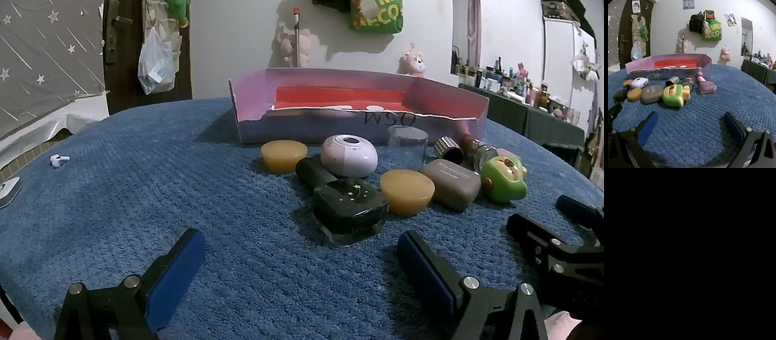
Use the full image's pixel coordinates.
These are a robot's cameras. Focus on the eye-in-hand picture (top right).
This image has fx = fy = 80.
**whats closer to the camera the pink nail-polish bottle at x=707, y=86 or the point at x=640, y=106**
point at x=640, y=106

**Does the green-and-cream figurine at x=673, y=95 appear deeper in the image than the point at x=702, y=101? Reply YES or NO.**
NO

**Tell me the distance from the viewpoint to the point at x=756, y=117. Use centimeters.**
9.7

**Camera distance of the point at x=709, y=97? Use centimeters.**
15.8

**I'm checking: the point at x=666, y=136 further than 12 cm from the camera? Reply YES or NO.**
NO

